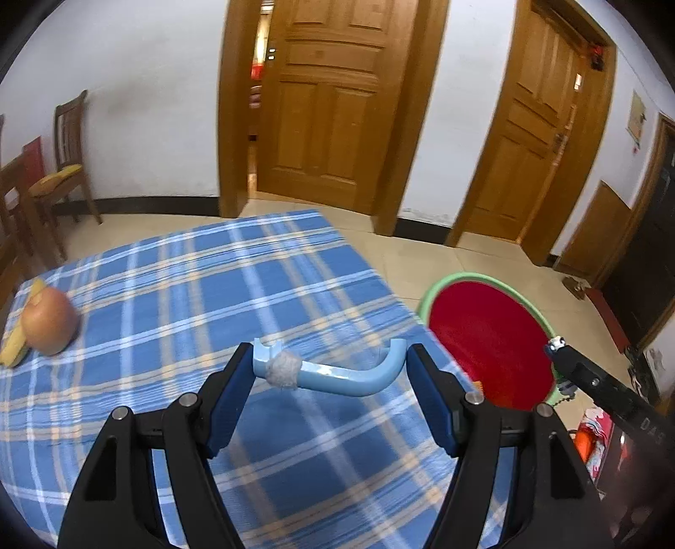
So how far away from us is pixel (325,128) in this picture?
The estimated depth of pixel (325,128) from the camera is 51.3 inches.
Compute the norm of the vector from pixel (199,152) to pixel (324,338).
The 3D distance between pixel (199,152) and pixel (324,338) comes to 51.9 inches.
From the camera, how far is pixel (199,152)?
Pixel (199,152) appears at a camera distance of 43.4 inches.
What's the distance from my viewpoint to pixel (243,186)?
In this image, the depth of pixel (243,186) is roughly 54.8 inches.
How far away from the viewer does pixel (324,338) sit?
Pixel (324,338) is at a depth of 9.4 inches.
